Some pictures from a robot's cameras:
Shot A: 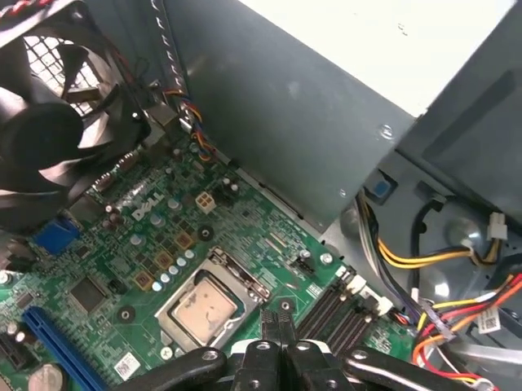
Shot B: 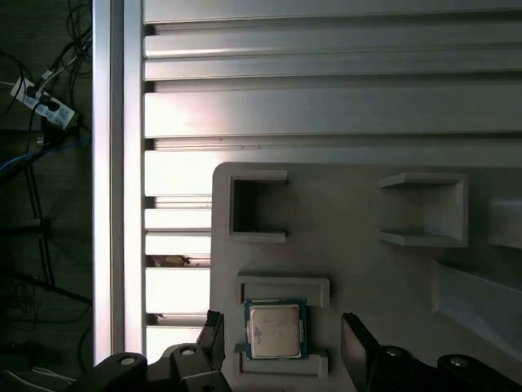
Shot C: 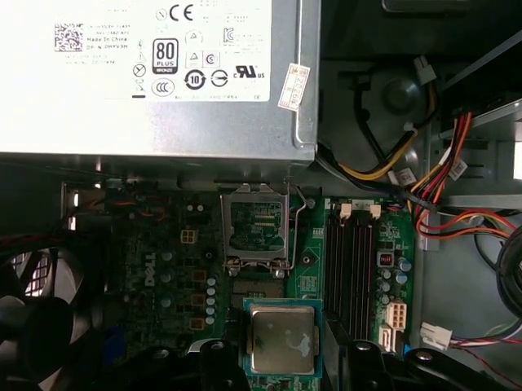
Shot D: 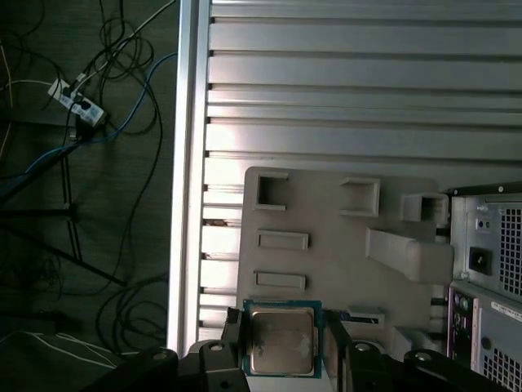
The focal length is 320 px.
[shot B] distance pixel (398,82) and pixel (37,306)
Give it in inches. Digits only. 51.5
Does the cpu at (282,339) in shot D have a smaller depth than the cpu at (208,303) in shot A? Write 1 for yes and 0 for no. 1
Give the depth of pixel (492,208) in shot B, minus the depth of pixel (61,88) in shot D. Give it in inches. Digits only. -40.2
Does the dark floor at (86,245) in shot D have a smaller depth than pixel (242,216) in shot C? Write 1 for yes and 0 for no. 0
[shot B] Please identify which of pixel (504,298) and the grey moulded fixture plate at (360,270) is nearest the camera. pixel (504,298)
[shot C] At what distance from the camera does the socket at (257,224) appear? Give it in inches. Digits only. 9.8
